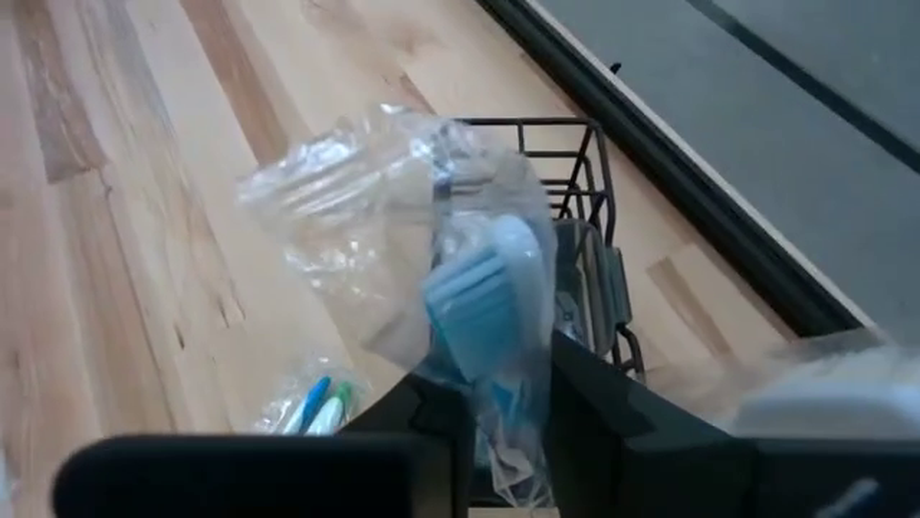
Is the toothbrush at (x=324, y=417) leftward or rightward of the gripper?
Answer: left
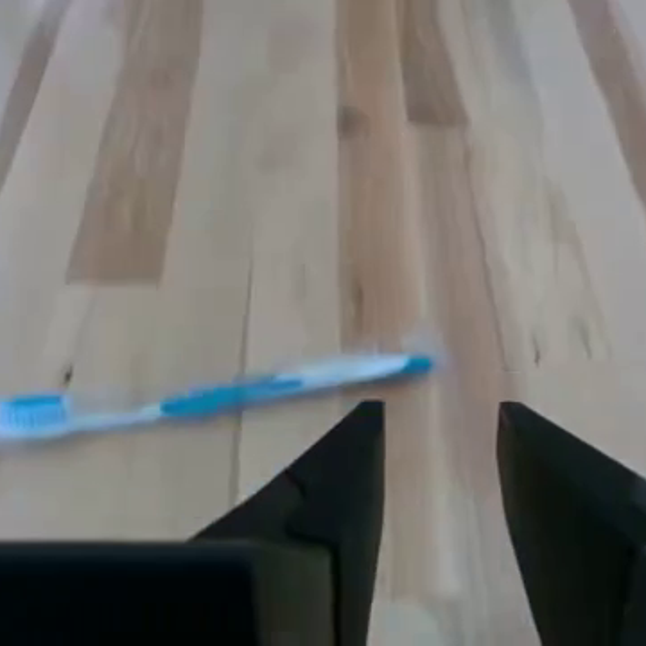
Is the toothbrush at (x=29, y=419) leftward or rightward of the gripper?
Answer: left
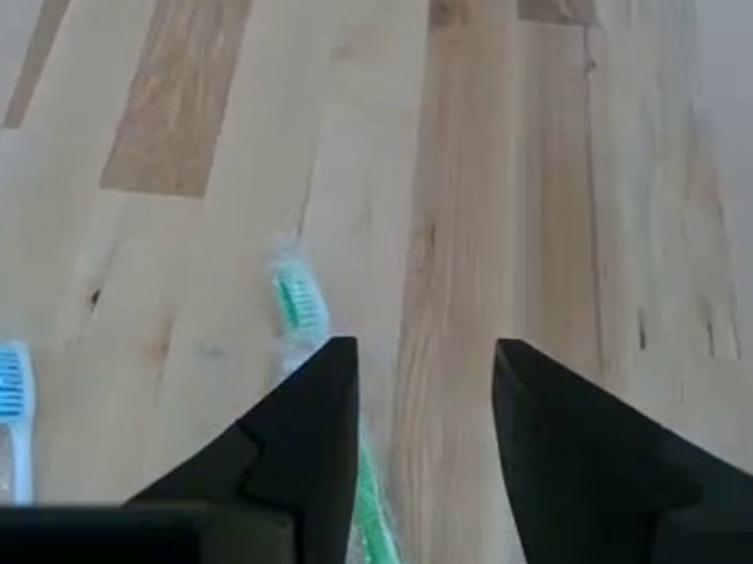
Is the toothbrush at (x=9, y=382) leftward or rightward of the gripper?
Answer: left
